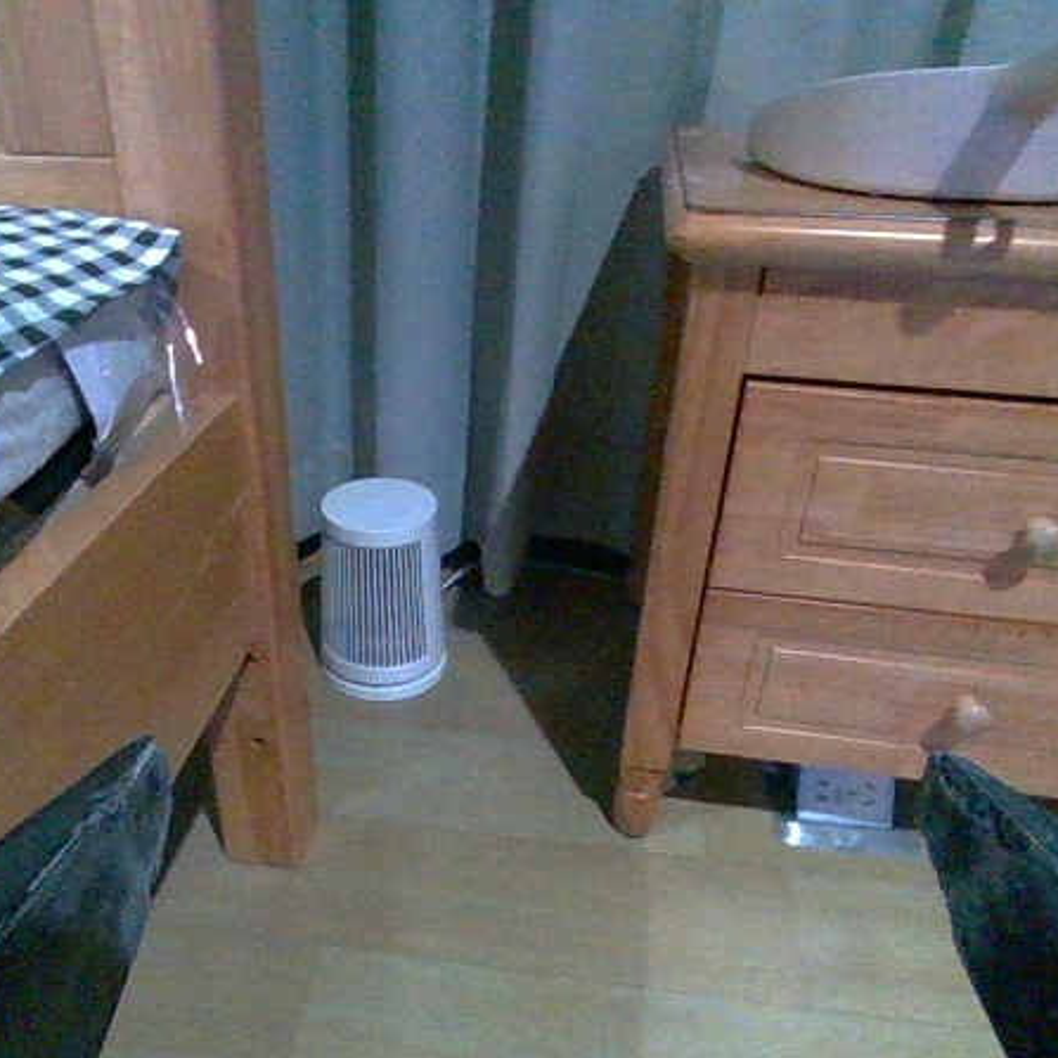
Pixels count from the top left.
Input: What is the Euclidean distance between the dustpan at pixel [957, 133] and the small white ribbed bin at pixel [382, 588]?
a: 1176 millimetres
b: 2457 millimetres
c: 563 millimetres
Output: c
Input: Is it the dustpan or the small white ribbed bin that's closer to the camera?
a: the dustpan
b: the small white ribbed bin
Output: a
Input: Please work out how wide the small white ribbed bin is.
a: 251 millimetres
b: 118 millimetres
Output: b
